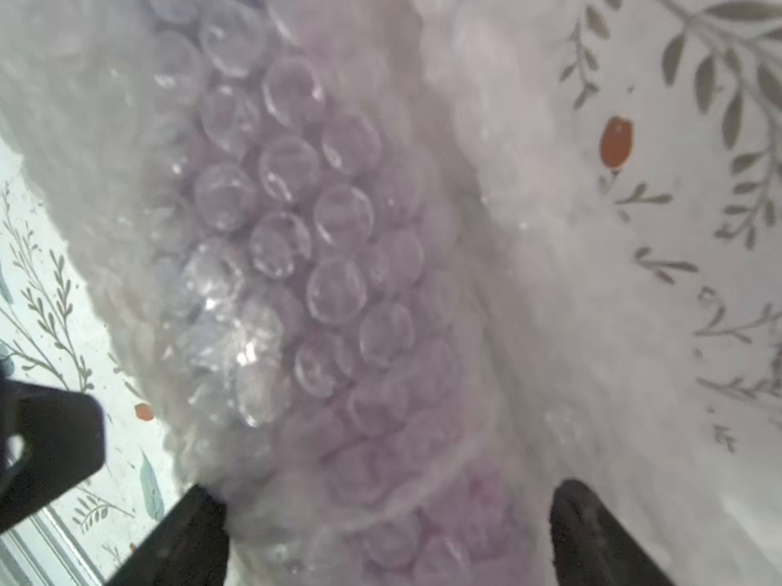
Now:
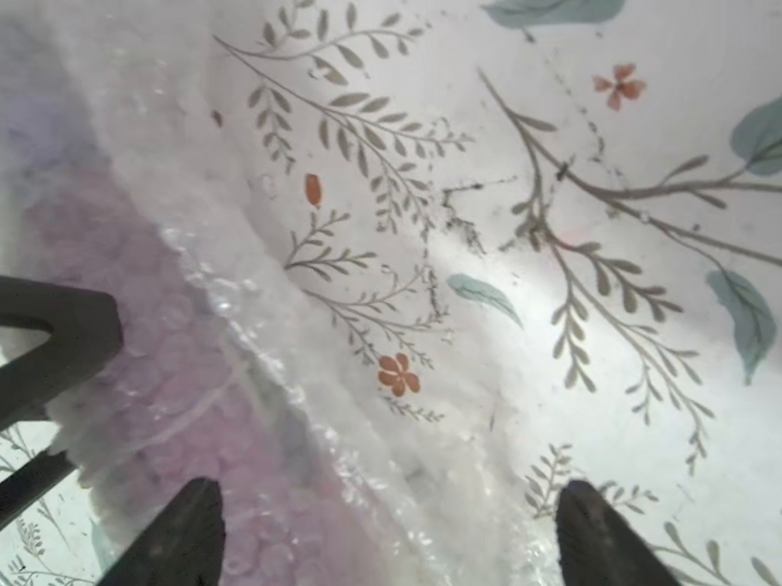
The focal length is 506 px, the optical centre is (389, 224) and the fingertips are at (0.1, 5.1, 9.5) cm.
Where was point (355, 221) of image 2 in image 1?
[679, 210]
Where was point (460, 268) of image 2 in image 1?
out of view
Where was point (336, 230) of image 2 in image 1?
[637, 215]
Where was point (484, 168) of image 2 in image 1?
out of view
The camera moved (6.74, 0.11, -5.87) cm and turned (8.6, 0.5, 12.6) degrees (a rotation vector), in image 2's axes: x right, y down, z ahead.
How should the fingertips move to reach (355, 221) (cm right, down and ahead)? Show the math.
Same point in image 1: (679, 210)
Lens distortion: small
Corrected for the turn = (679, 210) rotated by (-8.6, -0.5, -12.6) degrees = (671, 223)
Disparity in x = 671 − 355 = 316 px
Pixels from centre = 671 − 389 = 282 px
Depth = (focal length × move right − pixels from centre × move ahead) / disparity = (506 × 6.74 − 282 × (-5.87)) / 316 = (3410.44 − (-1655.34)) / 316 = 5065.78 / 316 = 16.0 cm
Right of the camera = (x − centre x) × depth / focal length = (355 − 389) × 16.0 / 506 = -1.1 cm
Down from the camera = (y − centre y) × depth / focal length = (221 − 224) × 16.0 / 506 = -0.1 cm
From the fingertips = (right, down, depth) − fingertips = (-1.1, -0.1, 16.0) − (0.1, 5.1, 9.5) = (-1.2, -5.2, 6.5) cm
Is that point where the fingertips would close? no
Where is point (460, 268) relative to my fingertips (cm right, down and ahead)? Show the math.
Same point in image 1: out of view, so can't triangulate
Depth by eye ≈ 15.0 cm
Right of the camera = (x − centre x) × depth / focal length = (460 − 389) × 15.0 / 506 = 2.1 cm
Down from the camera = (y − centre y) × depth / focal length = (268 − 224) × 15.0 / 506 = 1.3 cm
From the fingertips = (right, down, depth) − fingertips = (2.1, 1.3, 15.0) − (0.1, 5.1, 9.5) = (2.0, -3.8, 5.5) cm
Is that point where the fingertips would close? no
